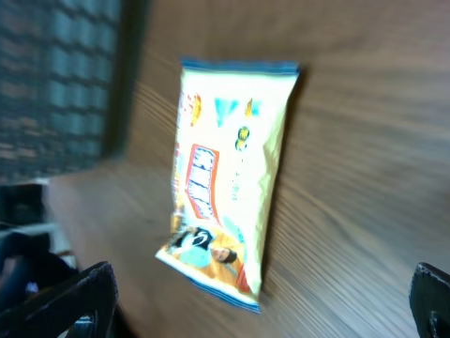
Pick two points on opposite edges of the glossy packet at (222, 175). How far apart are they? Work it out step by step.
Physical size: about 21.1 cm
Edges: (203, 290), (241, 62)
Apparent size = sqrt((241 - 203)^2 + (290 - 62)^2) = 231 px
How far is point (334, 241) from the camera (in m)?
0.231
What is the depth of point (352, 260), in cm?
22.1
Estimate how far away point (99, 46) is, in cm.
35.6
